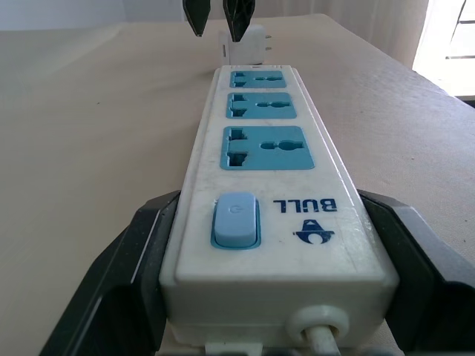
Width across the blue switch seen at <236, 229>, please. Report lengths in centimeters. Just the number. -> 1.2
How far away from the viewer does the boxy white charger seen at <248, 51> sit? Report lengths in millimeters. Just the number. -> 312
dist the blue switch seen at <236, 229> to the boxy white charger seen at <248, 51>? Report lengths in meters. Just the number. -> 0.281
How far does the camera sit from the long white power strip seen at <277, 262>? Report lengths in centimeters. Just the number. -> 7.1
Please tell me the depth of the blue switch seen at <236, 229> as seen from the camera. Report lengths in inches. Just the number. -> 2.9
